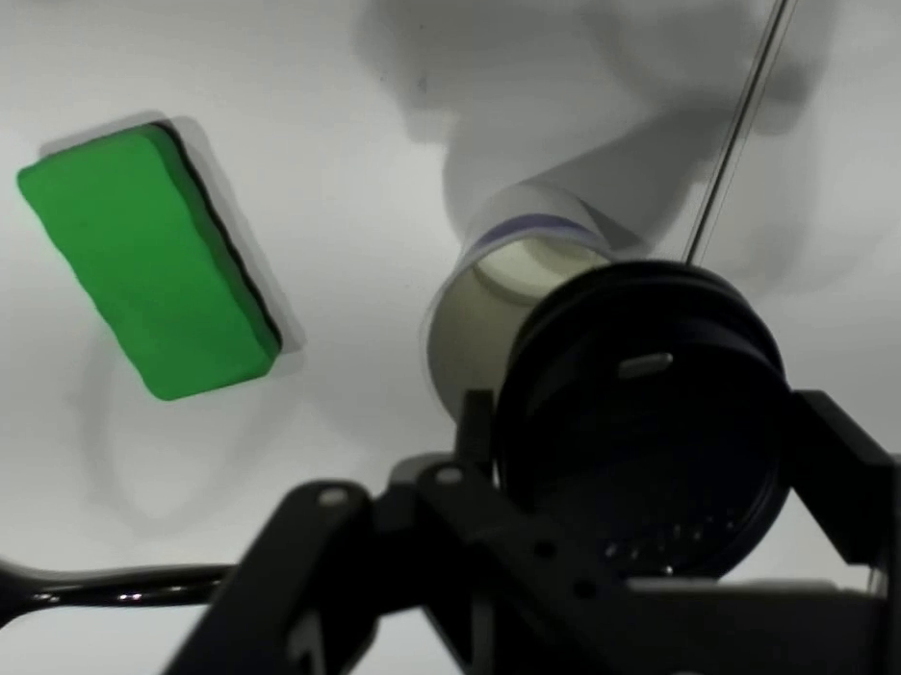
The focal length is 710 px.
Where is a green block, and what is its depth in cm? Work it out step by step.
Pixel: (151, 264)
Edges: (87, 143), (213, 388)
Size in the image = sqrt((213 - 87)^2 + (388 - 143)^2) = 276 px
Real size: about 10.3 cm
Depth = focal length * real size / size in the image = 710 * 10.3 / 276 = 26.5 cm
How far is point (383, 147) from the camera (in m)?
0.268
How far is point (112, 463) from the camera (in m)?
0.339
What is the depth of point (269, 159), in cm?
26.9
